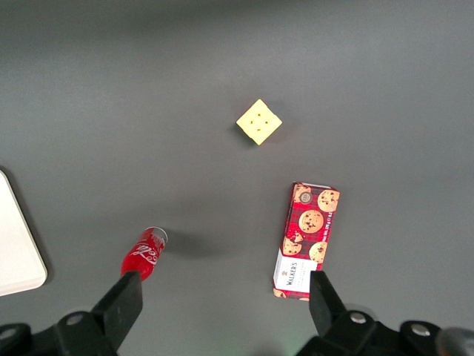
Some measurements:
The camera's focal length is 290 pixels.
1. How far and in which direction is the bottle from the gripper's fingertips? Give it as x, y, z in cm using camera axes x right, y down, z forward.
-15.4, 7.9, 32.0
